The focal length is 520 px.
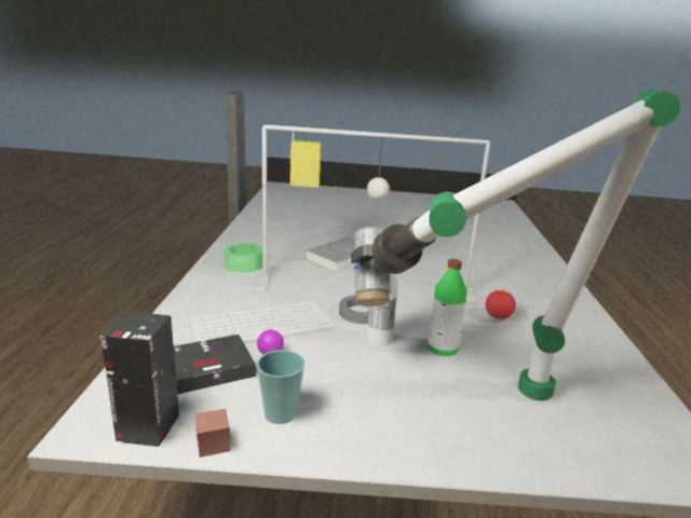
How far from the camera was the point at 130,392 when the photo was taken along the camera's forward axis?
81.6 centimetres

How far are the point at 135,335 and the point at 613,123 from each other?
0.784 m

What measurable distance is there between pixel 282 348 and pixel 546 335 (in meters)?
0.525

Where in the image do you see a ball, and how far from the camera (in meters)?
(378, 188), 1.321 meters

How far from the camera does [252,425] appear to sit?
907 mm

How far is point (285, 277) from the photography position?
4.837 feet

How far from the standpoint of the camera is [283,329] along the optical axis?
117.8 cm

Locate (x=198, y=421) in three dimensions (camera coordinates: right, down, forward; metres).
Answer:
(-0.233, 0.257, 0.840)

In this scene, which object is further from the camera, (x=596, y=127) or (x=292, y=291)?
(x=292, y=291)

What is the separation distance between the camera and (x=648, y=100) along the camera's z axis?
2.567 ft

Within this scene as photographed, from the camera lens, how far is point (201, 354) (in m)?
1.046

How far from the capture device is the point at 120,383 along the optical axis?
81.2 centimetres

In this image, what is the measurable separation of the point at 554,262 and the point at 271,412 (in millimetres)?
1162

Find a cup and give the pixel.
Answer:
(280,387)

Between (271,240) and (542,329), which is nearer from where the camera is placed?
(542,329)

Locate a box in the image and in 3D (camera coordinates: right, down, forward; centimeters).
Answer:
[140, 378], at (-30.7, 18.0, 80.3)

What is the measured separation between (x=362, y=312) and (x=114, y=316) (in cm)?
175.4

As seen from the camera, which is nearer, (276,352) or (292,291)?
(276,352)

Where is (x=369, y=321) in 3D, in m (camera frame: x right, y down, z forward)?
(0.054, 0.138, 1.158)

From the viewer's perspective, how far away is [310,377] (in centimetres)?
104.5
